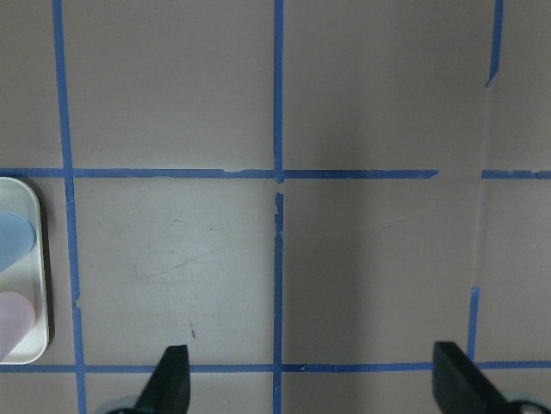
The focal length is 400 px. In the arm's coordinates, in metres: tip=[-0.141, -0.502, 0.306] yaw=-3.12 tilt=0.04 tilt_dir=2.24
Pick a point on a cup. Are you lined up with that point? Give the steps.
Cup: at (15, 230)
Spot straight below the gripper: (282, 222)
Gap right in the image ≈ -0.290 m
Gap up in the image ≈ -0.001 m
Image right, in the arm's axes = (cos(yaw), sin(yaw)) = (cos(-3.12), sin(-3.12)) = (-1.000, -0.022)
Image up, in the arm's axes = (-sin(yaw), cos(yaw)) = (0.022, -1.000)
Move = gap right * image right + gap up * image up = -0.290 * (-1.000, -0.022) + (-0.001) * (0.022, -1.000) = (0.290, 0.007) m
Target = tip + move = (-0.141, -0.502) + (0.290, 0.007) = (0.149, -0.495) m
Distance to move = sqrt(0.290^2 + 0.007^2) = 0.290 m
Lined up (within 0.02 m)? 0.290 >= 0.02, so no
